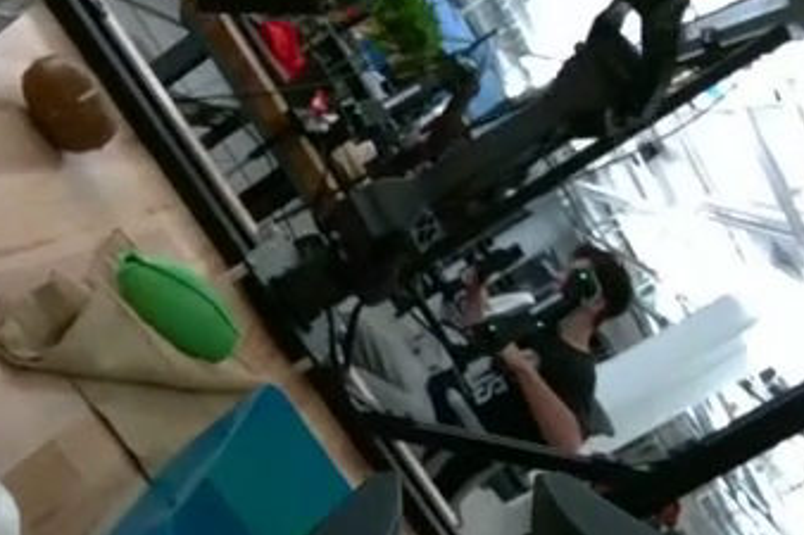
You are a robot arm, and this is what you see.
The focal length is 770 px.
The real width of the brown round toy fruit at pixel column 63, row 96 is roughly 0.046 meters.
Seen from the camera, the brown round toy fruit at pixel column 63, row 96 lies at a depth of 0.496 meters.
